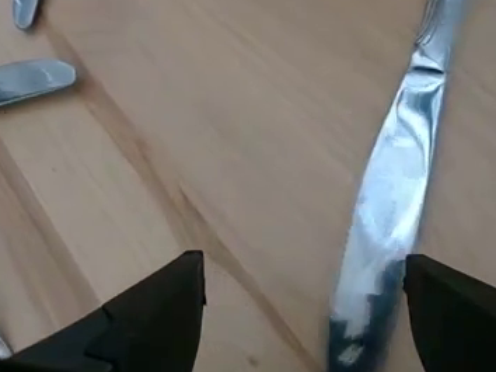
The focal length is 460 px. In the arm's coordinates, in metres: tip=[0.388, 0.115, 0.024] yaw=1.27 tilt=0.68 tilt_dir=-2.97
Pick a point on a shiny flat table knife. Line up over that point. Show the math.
Shiny flat table knife: pixel (388, 228)
Spot straight below the gripper: (334, 272)
Error right in the picture ≈ 0.017 m
Error up in the picture ≈ 0.013 m
Picture right, in the arm's axes = (cos(yaw), sin(yaw)) = (cos(1.27), sin(1.27)) = (0.296, 0.955)
Picture up, in the arm's axes = (-sin(yaw), cos(yaw)) = (-0.955, 0.296)
Move = error right × picture right + error up × picture up = 0.017 × (0.296, 0.955) + 0.013 × (-0.955, 0.296) = (-0.007, 0.020) m
Goal = tip + move = (0.388, 0.115) + (-0.007, 0.020) = (0.381, 0.135) m
Length of the move = √((-0.007)² + 0.020²) = 0.021 m
Already lined up (within 0.02 m)? 0.021 ≥ 0.02, so no
